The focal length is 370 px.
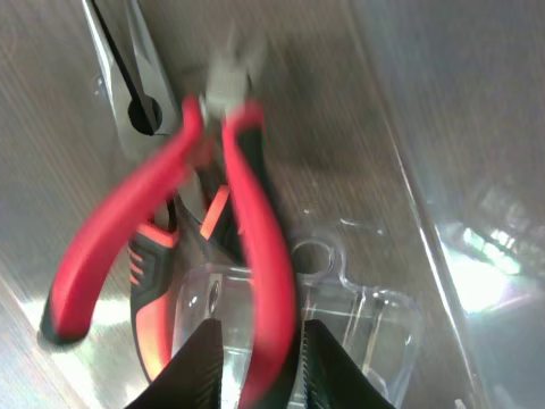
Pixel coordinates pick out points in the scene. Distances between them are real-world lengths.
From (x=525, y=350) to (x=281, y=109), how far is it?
136 mm

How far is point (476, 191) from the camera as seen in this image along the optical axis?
13.1 centimetres

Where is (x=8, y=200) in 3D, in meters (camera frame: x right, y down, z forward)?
(-0.101, -0.002, 0.136)

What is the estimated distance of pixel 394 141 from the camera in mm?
126

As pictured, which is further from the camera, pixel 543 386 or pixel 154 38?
pixel 543 386

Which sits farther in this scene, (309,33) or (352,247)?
(352,247)

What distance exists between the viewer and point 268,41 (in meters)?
0.118

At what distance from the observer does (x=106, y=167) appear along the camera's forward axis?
0.431 feet

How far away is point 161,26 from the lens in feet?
0.379

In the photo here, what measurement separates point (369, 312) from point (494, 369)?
0.193ft

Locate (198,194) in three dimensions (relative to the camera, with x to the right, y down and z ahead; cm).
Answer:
(-2.5, -0.3, 12.1)

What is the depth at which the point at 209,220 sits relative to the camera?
118 mm

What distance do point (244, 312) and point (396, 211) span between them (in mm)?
67

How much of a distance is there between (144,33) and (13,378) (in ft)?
0.530

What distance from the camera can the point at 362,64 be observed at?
119 millimetres

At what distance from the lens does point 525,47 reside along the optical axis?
4.62 inches

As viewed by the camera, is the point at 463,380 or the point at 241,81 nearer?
the point at 241,81
